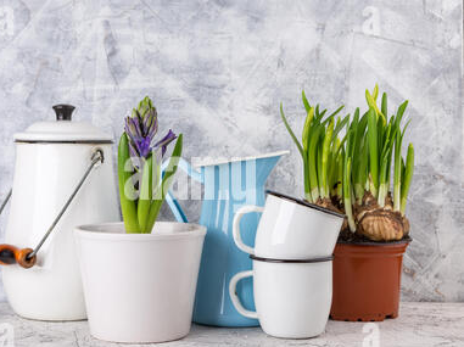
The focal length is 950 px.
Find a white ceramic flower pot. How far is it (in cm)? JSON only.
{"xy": [139, 280], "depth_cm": 96.9}
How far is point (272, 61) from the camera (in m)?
1.191
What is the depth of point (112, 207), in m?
1.102
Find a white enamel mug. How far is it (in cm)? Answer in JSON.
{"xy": [290, 229], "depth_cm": 97.9}
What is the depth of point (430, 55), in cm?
118.9
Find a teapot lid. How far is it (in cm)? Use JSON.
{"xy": [63, 130], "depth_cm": 106.6}
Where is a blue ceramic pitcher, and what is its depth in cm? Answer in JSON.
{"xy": [219, 238], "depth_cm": 104.6}
